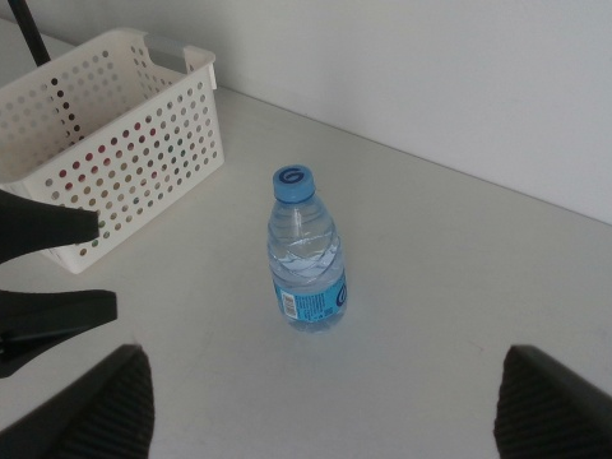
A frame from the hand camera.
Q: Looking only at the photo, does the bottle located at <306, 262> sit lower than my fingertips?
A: No.
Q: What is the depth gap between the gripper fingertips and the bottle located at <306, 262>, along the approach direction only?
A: Looks like 32.2 cm.
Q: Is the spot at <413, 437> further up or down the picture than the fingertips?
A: In the picture, the spot at <413, 437> appears further down.
